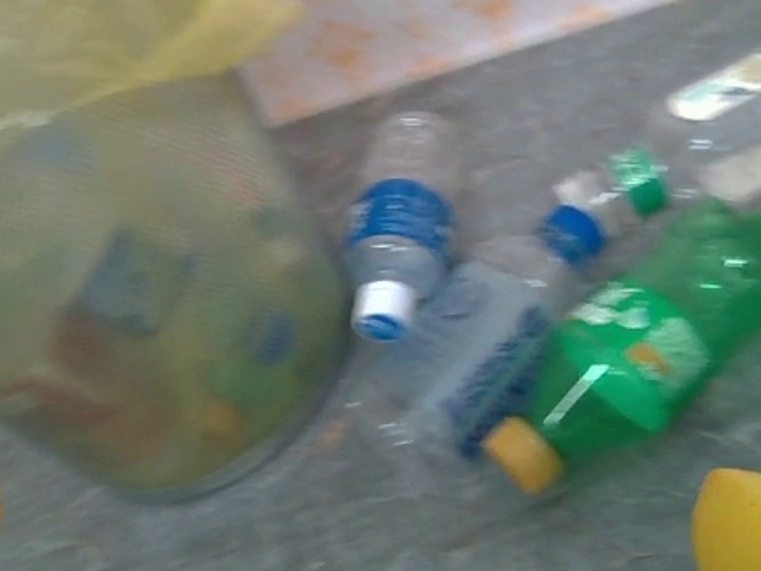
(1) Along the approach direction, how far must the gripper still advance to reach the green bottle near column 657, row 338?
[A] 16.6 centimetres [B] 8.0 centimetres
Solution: [A] 16.6 centimetres
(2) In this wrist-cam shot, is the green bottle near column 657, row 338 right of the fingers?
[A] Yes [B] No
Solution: [A] Yes
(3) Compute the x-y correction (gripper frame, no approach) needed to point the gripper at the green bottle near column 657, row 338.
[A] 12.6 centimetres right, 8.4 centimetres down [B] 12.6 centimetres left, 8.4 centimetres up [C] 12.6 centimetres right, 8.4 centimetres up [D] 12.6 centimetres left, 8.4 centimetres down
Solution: [A] 12.6 centimetres right, 8.4 centimetres down
